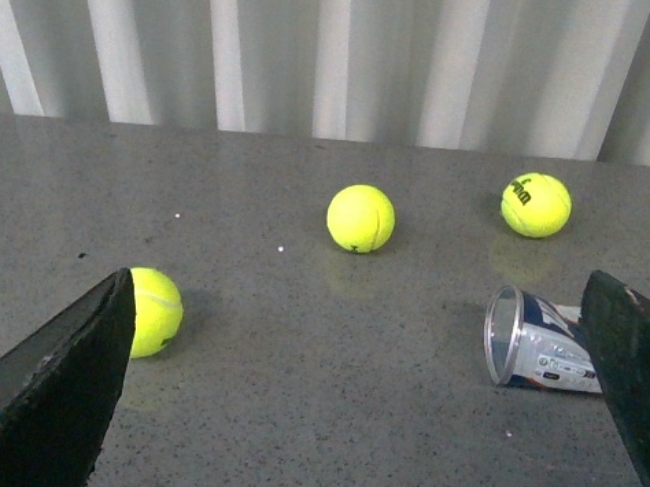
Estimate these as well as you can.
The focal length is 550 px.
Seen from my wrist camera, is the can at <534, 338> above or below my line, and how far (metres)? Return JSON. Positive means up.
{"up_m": -0.223}
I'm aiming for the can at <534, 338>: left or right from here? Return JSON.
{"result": "right"}
